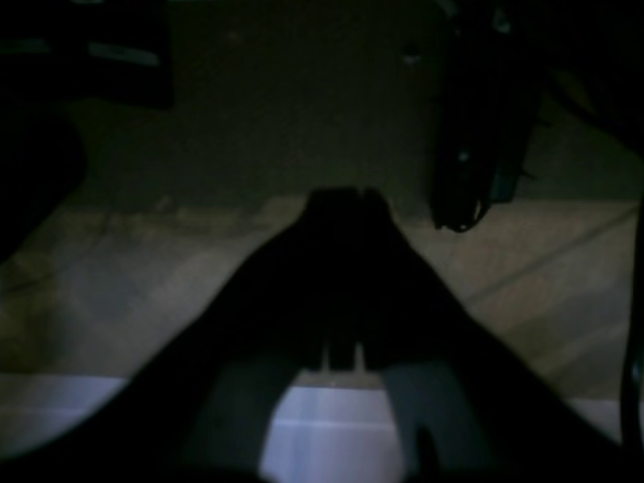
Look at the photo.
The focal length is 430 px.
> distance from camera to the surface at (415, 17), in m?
That's 0.443 metres.
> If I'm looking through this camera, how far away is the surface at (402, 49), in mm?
464 millimetres, roughly.
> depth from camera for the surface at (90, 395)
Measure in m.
Somewhere near 0.807 metres.
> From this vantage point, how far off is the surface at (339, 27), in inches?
I'd estimate 18.0 inches.
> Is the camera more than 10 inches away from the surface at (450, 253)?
Yep.
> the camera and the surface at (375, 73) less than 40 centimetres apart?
Nope.
